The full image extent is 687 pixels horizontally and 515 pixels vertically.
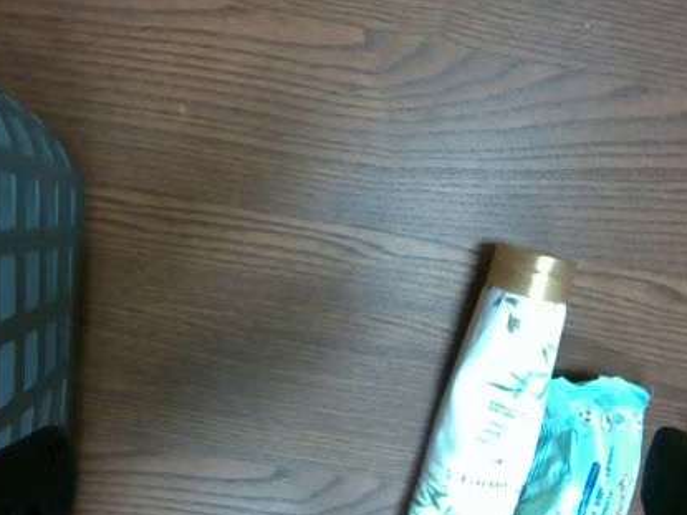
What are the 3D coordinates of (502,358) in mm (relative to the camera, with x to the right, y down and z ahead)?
(92, 59, 310)

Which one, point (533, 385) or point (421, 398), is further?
point (421, 398)

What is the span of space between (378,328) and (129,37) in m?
0.23

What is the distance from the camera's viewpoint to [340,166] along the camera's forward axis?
0.34m

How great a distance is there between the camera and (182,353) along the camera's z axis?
0.34m

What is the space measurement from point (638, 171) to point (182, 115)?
292 mm

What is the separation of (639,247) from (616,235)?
0.059 ft

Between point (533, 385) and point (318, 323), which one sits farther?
point (318, 323)

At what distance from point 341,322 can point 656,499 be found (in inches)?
10.42

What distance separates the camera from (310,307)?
34.2 cm

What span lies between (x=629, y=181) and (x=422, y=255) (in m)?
0.14

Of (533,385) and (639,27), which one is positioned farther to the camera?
(639,27)

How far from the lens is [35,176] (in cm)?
25.2

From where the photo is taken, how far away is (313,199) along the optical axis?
13.31 inches

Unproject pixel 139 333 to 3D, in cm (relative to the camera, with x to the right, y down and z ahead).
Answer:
(-12.8, 4.8, 33.9)

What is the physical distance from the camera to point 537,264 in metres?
0.31

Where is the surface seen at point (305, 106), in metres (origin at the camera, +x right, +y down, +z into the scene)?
(-0.023, -0.093, 0.334)

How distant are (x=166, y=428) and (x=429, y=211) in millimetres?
218

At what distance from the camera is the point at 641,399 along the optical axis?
0.33 meters

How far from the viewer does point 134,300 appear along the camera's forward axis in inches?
13.27

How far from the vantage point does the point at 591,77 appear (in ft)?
1.12
